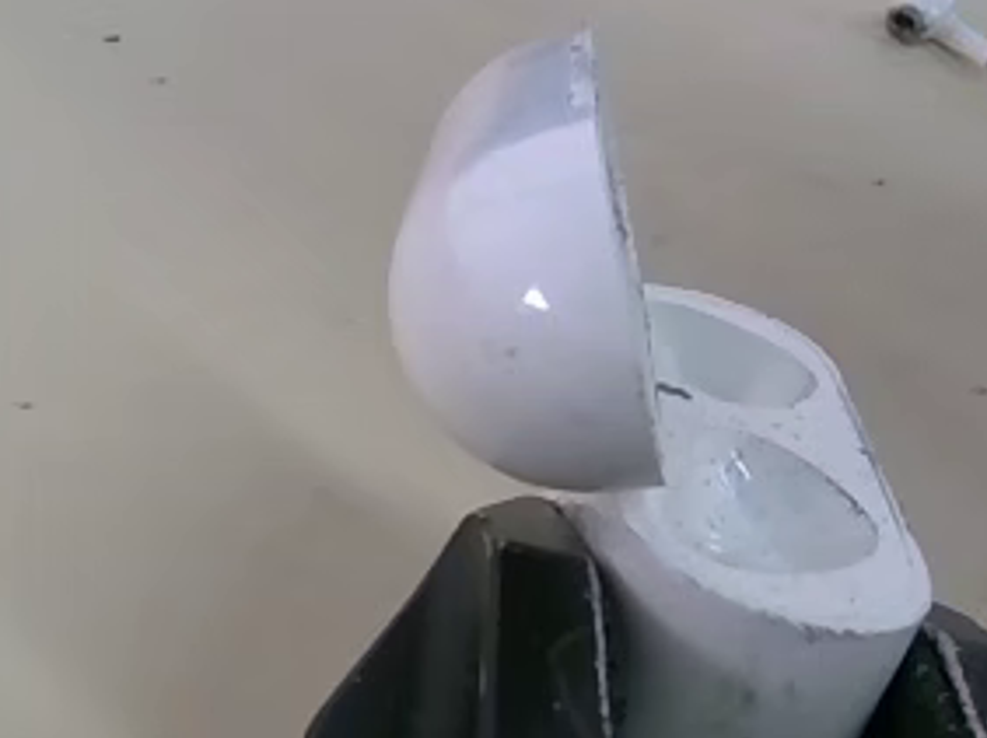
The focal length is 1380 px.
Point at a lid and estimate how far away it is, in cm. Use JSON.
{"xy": [519, 316], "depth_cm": 7.0}
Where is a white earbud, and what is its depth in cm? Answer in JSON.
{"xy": [925, 15], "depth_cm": 30.1}
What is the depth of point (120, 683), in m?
0.125
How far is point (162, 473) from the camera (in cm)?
14.4
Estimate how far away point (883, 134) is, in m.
0.265
